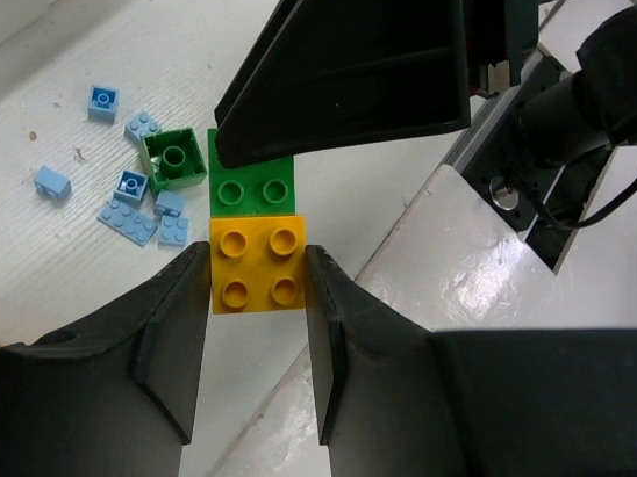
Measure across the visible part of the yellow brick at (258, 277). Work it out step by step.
Real span: about 3.1 cm
Opposite edges: (257, 218), (260, 312)
Span in pixels = sqrt((260 - 257)^2 + (312 - 218)^2) = 94 px
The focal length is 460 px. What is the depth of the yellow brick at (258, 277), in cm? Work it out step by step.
Distance = focal length * real span / span in pixels = 460 * 3.1 / 94 = 15.2 cm
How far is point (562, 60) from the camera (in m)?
0.469
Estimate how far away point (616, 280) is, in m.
0.398
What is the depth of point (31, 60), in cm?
27.5
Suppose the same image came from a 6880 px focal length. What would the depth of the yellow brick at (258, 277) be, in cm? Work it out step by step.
Distance = focal length * real span / span in pixels = 6880 * 3.1 / 94 = 226.9 cm
